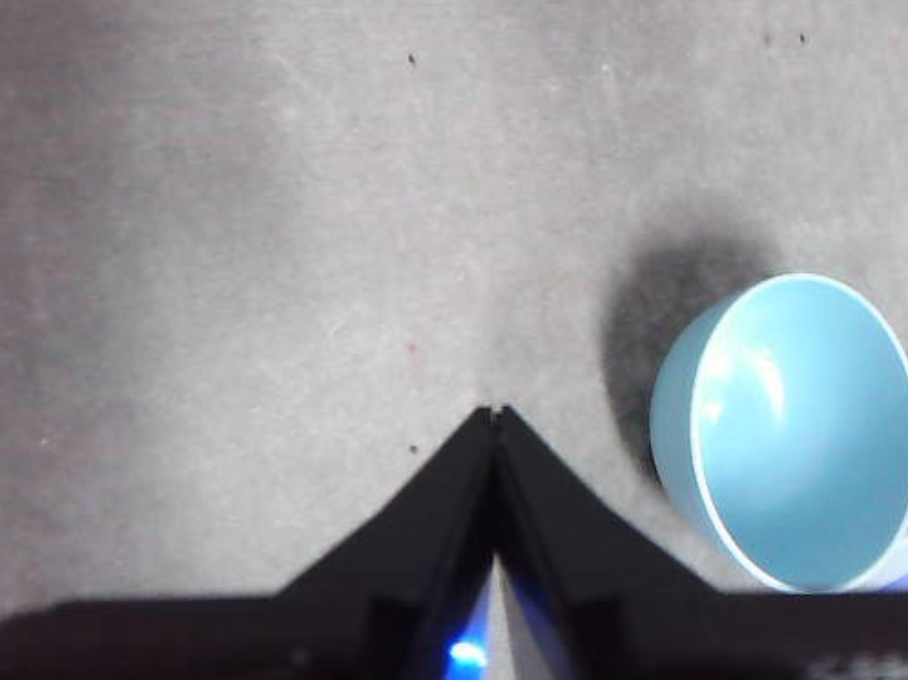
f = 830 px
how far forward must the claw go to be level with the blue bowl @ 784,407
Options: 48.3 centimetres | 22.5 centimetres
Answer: 22.5 centimetres
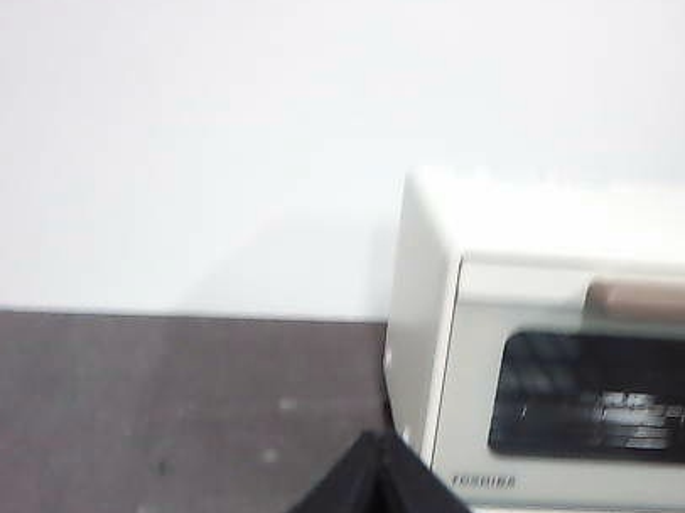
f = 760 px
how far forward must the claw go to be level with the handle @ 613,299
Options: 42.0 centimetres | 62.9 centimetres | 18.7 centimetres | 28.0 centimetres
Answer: 28.0 centimetres
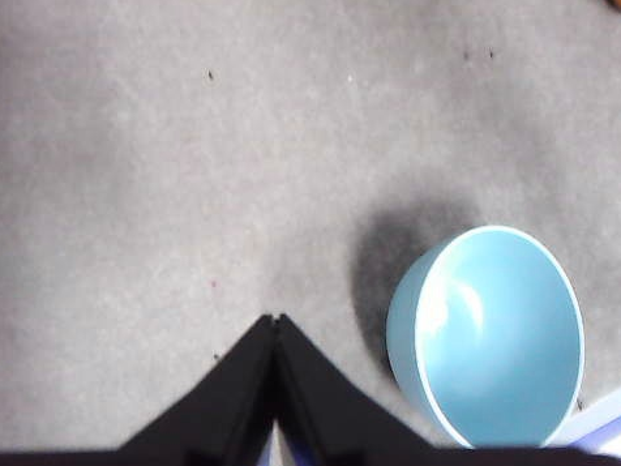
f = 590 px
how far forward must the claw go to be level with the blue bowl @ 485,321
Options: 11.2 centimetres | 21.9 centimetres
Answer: 21.9 centimetres
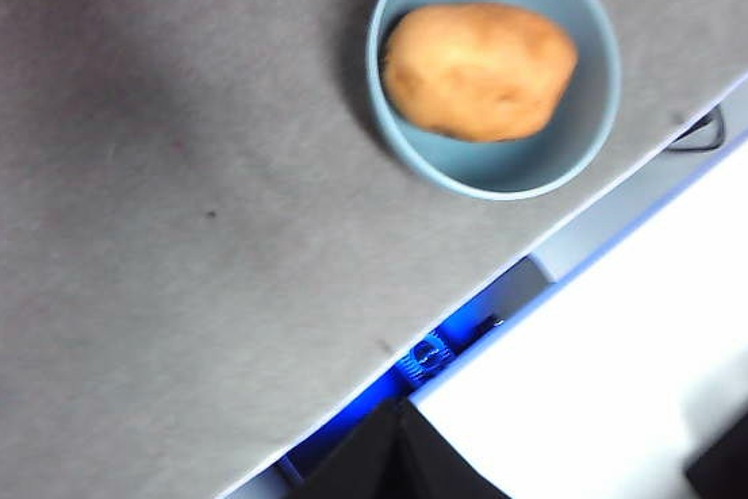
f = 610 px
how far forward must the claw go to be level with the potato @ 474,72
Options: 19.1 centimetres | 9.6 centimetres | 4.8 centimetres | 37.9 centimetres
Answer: 19.1 centimetres
